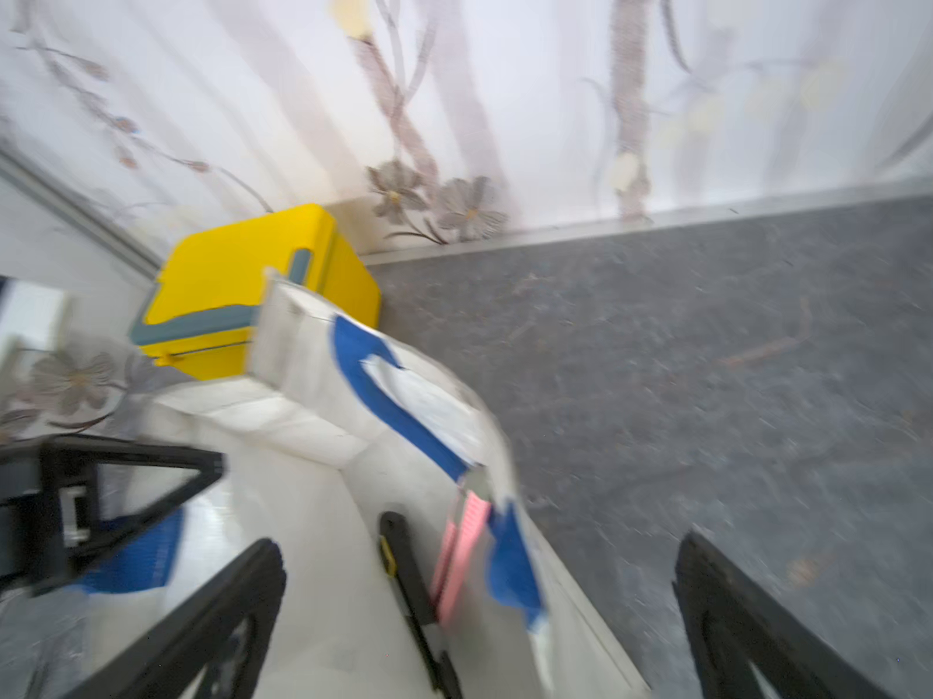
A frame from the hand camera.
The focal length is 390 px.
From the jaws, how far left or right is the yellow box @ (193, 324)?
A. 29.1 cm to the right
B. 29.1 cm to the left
B.
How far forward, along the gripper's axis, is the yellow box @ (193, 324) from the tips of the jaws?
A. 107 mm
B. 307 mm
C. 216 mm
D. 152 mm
B.
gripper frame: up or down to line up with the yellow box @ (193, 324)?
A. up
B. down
B.
